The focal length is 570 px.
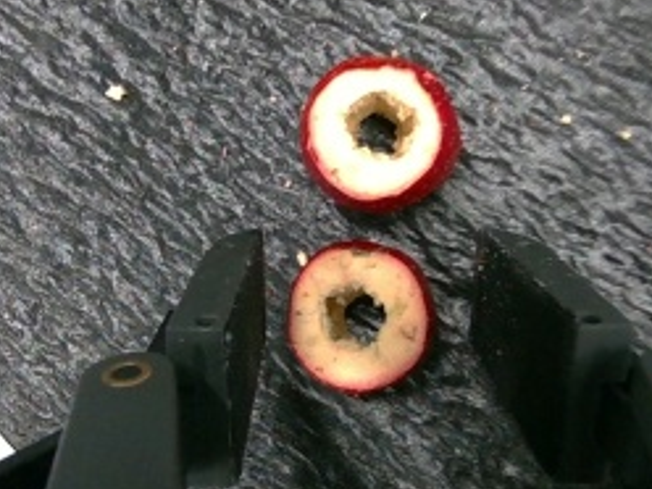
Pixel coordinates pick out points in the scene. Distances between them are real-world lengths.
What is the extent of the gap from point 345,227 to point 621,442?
0.233ft

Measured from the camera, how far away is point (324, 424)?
0.397 feet

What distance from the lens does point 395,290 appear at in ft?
0.35

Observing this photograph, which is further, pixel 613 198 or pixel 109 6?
pixel 109 6

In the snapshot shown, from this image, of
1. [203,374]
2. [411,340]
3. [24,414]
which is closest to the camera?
[203,374]

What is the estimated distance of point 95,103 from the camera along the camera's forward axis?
5.29 inches

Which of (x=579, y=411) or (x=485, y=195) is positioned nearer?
(x=579, y=411)

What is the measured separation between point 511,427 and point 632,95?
0.07m

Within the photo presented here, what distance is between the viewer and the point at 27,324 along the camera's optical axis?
0.425 ft

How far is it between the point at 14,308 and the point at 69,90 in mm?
53

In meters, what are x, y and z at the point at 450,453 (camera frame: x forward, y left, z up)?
(0.114, -0.025, -0.041)

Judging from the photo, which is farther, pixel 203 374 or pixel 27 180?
pixel 27 180

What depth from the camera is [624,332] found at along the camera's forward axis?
0.07 meters

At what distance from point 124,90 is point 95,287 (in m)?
0.05

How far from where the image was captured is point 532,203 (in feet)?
0.38

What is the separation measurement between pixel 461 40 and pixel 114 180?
0.09 metres

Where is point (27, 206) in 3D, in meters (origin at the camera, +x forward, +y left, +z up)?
(0.133, 0.070, 0.009)

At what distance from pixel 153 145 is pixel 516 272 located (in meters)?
0.09

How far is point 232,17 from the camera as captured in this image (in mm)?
130

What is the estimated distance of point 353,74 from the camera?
0.10 meters

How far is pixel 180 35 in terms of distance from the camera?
0.433 ft

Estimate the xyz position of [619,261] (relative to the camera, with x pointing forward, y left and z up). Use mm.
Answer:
(111, -57, -3)

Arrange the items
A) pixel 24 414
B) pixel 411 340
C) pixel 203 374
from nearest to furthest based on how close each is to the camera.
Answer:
pixel 203 374
pixel 411 340
pixel 24 414
